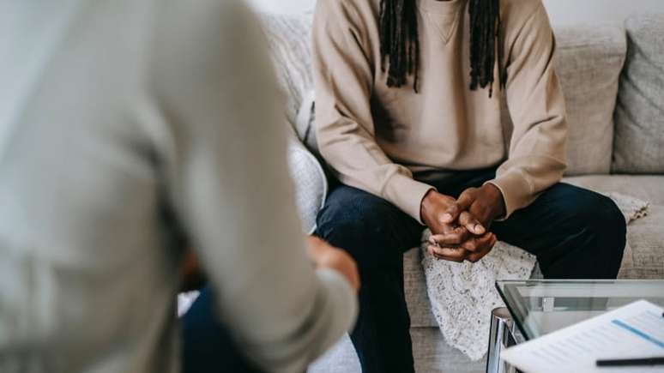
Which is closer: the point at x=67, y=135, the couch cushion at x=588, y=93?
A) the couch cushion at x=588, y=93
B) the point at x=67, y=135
B
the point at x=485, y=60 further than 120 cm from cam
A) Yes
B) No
A
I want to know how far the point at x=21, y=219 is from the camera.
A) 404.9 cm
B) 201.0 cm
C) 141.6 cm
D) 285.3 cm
C
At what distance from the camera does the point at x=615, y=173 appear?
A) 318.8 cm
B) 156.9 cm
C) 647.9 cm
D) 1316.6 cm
A
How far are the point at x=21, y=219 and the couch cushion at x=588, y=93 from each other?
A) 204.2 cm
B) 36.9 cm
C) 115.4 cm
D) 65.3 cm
A
